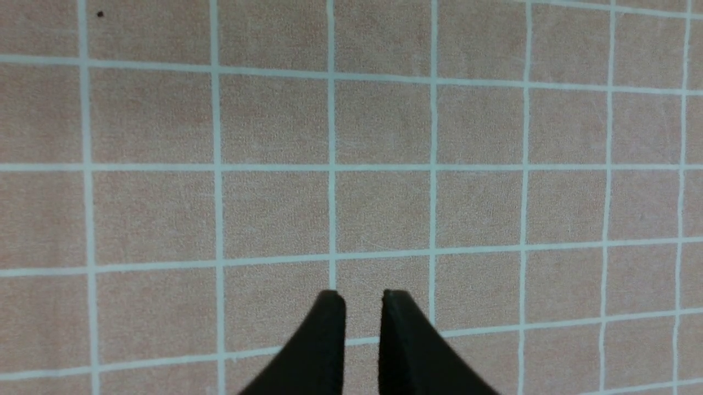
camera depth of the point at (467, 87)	0.232 meters
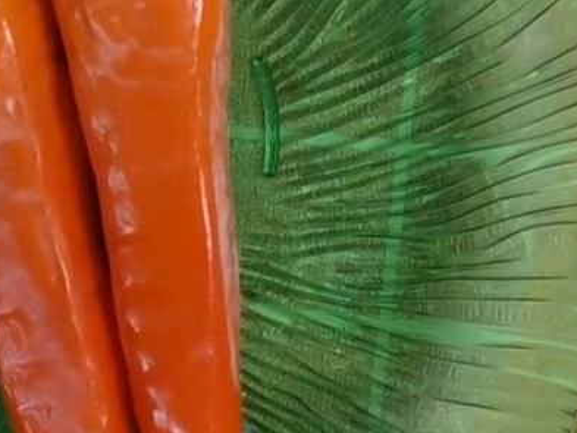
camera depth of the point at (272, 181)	0.302 meters
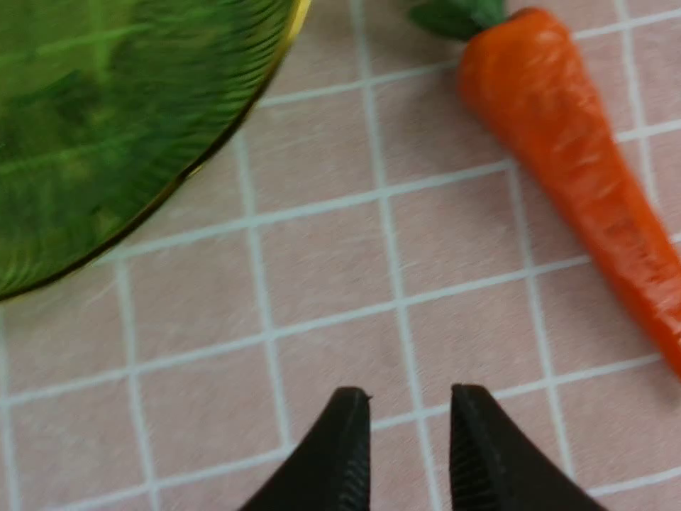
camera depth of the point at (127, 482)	0.241 meters
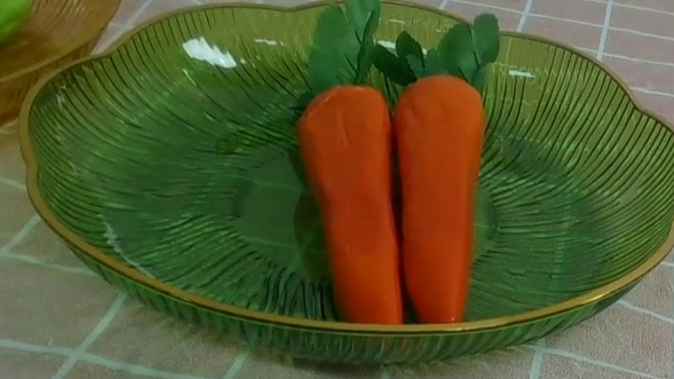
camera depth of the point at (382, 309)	0.332 meters
